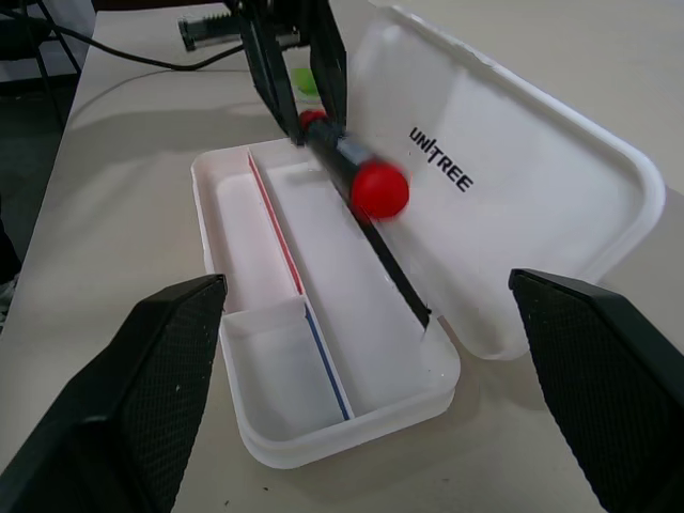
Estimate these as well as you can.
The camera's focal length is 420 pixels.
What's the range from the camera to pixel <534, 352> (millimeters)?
93 millimeters

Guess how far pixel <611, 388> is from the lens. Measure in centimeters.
6.7 centimeters

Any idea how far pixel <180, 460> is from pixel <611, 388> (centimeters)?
7.2 centimeters

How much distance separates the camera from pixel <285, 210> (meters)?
0.243 meters

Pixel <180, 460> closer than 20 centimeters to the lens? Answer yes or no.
Yes

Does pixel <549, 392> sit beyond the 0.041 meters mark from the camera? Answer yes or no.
Yes

